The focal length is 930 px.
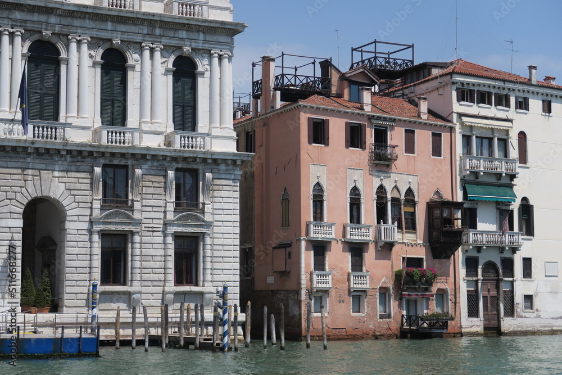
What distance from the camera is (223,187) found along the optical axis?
39.0m

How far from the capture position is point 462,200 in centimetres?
4716

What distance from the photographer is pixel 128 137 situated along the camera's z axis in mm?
37344

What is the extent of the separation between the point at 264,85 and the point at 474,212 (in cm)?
1257

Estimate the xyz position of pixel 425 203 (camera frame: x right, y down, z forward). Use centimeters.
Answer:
(719, 78, 4619)

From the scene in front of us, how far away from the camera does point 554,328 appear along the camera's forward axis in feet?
161

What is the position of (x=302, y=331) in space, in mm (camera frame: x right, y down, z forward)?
(936, 6392, 41312)

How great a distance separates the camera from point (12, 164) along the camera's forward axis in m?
35.6

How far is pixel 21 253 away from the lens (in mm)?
37562

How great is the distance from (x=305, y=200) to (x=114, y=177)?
9310 millimetres

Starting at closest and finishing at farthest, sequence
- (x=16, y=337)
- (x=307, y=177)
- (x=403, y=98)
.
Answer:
1. (x=16, y=337)
2. (x=307, y=177)
3. (x=403, y=98)

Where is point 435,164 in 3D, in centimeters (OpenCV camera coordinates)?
(778, -116, 4672)

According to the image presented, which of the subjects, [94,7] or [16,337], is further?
[94,7]

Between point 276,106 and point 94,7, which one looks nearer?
point 94,7

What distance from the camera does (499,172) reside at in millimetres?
47531

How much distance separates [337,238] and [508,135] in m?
12.2

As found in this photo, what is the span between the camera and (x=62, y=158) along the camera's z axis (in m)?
36.4

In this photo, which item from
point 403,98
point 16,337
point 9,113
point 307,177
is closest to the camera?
point 16,337

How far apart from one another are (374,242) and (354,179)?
124 inches

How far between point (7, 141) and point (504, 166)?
2528 cm

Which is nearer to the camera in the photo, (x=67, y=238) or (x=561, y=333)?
(x=67, y=238)

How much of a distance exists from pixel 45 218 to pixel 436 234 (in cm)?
1870

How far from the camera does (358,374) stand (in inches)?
1183
